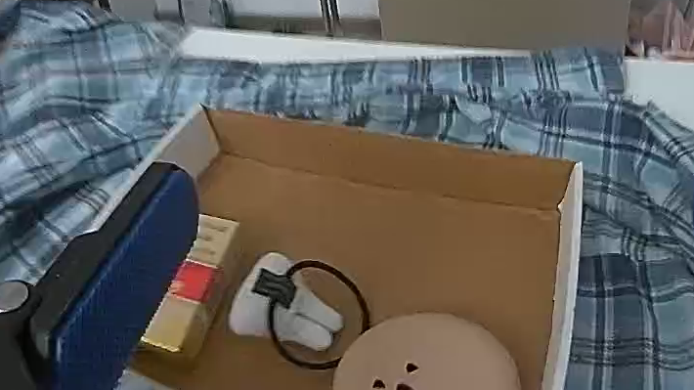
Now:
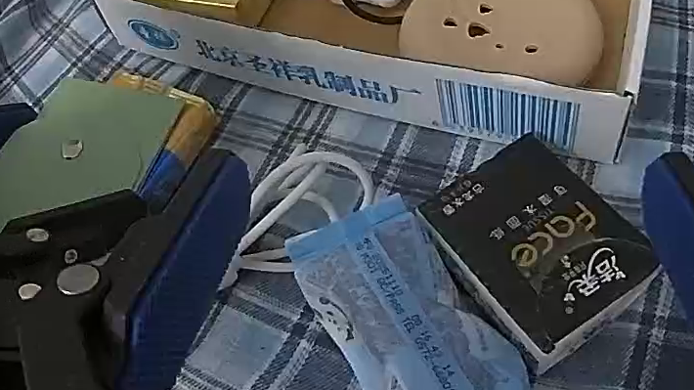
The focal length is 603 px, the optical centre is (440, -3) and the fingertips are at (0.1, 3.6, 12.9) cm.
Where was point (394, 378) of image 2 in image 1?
out of view
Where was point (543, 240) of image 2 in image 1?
out of view
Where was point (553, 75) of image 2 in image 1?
out of view
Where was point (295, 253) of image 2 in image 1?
out of view
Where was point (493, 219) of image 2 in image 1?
out of view
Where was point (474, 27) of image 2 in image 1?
[401, 388]
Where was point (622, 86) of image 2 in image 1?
out of view
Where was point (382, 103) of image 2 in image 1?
out of view
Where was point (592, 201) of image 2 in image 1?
out of view
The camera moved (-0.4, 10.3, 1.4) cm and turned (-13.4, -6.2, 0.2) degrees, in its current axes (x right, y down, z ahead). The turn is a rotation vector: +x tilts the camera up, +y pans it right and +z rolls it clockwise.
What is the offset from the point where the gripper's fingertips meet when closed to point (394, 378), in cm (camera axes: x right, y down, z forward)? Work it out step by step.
Match in image 1: out of view, so can't triangulate
Depth by eye ≈ 13.2 cm
Right of the camera ≈ -1.2 cm
Down from the camera ≈ 9.8 cm
From the fingertips = (right, down, depth) − fingertips = (-1.2, 9.8, 13.2) − (0.1, 3.6, 12.9) = (-1.3, 6.2, 0.3) cm
Would the fingertips close on that exact spot? no
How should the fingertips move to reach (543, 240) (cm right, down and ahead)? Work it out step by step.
Match in image 1: out of view, so can't triangulate
Depth by eye ≈ 16.4 cm
Right of the camera ≈ 3.0 cm
Down from the camera ≈ 7.1 cm
From the fingertips = (right, down, depth) − fingertips = (3.0, 7.1, 16.4) − (0.1, 3.6, 12.9) = (2.9, 3.5, 3.5) cm
Would the fingertips close on that exact spot? no
